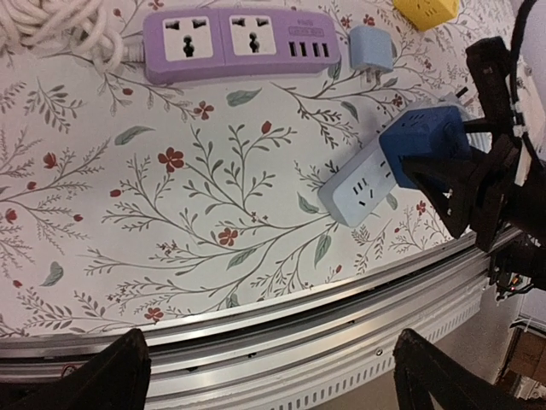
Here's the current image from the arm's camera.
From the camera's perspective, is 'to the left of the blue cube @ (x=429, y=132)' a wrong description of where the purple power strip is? no
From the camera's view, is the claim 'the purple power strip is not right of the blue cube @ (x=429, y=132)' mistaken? no
